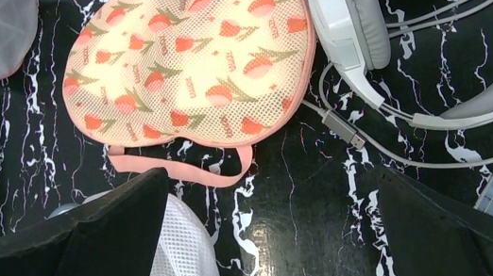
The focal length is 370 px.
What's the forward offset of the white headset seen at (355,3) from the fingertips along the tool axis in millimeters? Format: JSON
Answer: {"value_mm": 172}
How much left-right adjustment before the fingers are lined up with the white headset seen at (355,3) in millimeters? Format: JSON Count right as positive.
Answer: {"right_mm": 64}
